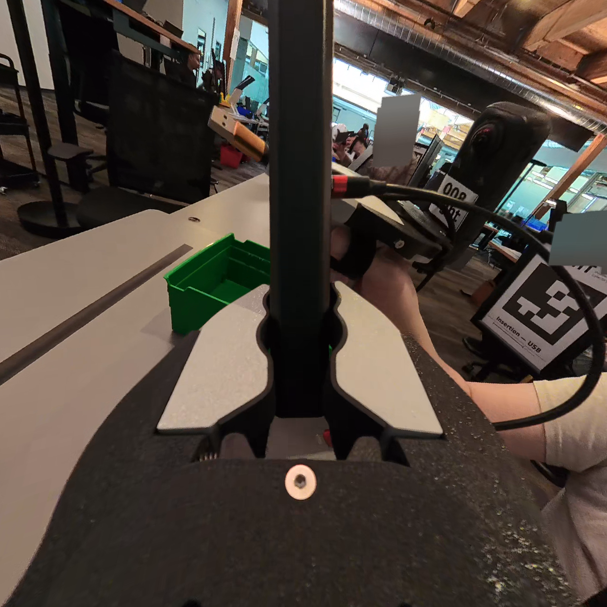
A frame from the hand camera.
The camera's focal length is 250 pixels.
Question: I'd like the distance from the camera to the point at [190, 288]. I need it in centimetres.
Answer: Its depth is about 33.2 centimetres.

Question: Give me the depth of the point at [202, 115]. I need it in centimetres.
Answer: The point at [202, 115] sits about 127.8 centimetres away.

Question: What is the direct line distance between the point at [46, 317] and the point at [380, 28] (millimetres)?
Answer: About 6348 millimetres, straight-line.

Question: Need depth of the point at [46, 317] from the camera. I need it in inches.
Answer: Somewhere near 13.5 inches.

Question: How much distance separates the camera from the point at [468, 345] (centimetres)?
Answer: That's 210.8 centimetres.

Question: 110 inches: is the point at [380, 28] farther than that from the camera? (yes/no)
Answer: Yes.

